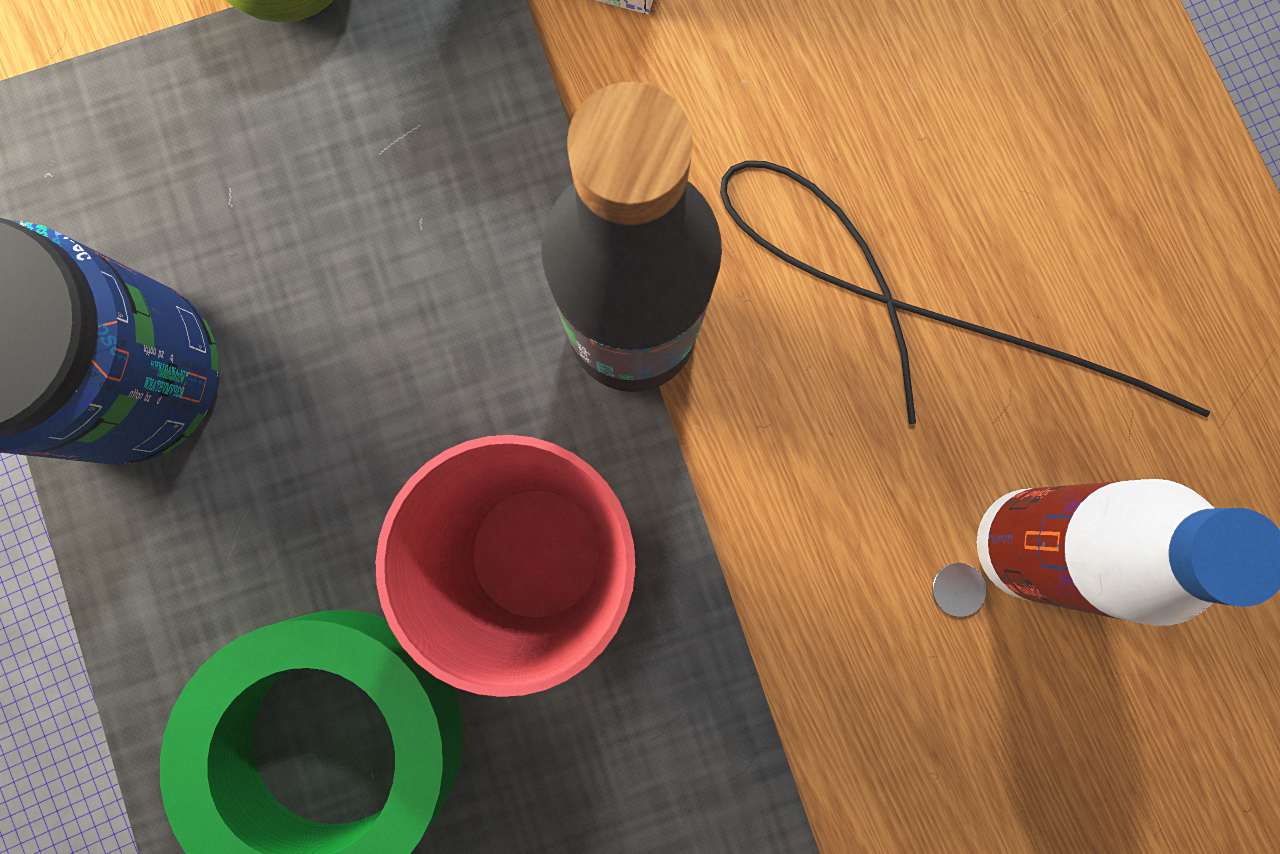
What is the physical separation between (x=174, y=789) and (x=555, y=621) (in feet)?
0.545

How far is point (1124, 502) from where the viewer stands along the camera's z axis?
343 millimetres

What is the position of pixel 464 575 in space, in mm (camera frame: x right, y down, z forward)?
(-77, 65, 432)

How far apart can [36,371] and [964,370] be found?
0.384 metres

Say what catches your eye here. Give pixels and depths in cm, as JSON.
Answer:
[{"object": "bottle", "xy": [631, 239], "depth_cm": 26.5}]

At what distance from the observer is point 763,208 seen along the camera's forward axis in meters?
0.474

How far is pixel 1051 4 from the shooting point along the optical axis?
484mm

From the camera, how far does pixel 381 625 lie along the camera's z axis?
17.08 inches

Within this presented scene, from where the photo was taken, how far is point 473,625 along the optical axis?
40.2 centimetres

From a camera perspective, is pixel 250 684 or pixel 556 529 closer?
pixel 250 684

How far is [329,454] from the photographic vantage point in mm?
459

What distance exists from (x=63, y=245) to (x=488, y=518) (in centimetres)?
20.1

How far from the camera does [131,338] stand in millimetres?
378

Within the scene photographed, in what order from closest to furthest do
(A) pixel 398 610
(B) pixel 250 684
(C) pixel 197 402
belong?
(A) pixel 398 610
(B) pixel 250 684
(C) pixel 197 402

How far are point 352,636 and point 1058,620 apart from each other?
1.034 ft

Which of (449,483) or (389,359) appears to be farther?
(389,359)

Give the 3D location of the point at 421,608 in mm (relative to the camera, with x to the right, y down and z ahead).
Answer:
(-82, 68, 369)

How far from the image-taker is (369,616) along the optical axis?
444 mm
